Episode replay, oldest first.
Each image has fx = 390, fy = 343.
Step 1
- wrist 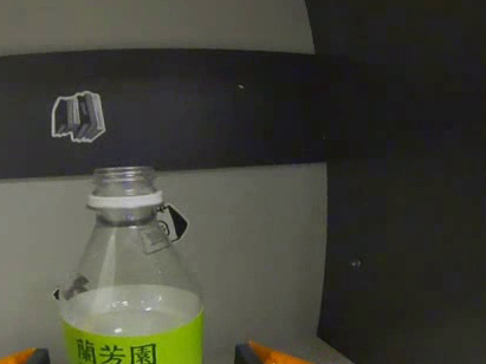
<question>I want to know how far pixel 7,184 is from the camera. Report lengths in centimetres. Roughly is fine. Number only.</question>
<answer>26</answer>
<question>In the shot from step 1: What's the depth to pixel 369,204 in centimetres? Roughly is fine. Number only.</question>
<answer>30</answer>
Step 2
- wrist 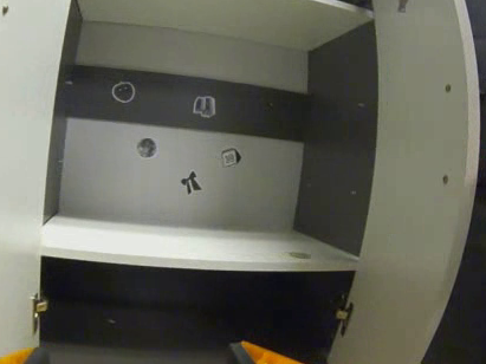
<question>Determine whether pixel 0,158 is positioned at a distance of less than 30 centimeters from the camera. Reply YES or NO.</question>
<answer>YES</answer>
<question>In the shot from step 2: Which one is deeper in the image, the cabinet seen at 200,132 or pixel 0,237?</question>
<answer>cabinet seen at 200,132</answer>
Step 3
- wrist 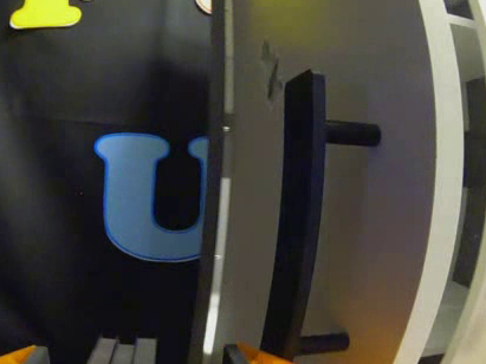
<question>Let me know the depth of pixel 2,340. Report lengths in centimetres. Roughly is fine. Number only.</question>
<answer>74</answer>
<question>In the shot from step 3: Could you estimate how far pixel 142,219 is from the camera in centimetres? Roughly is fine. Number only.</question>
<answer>84</answer>
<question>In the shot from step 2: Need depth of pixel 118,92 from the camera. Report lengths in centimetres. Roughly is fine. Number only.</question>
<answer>69</answer>
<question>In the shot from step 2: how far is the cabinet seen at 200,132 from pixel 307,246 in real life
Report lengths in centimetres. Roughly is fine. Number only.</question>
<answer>33</answer>
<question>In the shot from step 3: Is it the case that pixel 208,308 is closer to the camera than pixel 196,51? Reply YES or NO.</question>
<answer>YES</answer>
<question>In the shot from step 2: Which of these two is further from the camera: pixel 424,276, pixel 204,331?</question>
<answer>pixel 204,331</answer>
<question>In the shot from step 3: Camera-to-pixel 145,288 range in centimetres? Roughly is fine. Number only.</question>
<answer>84</answer>
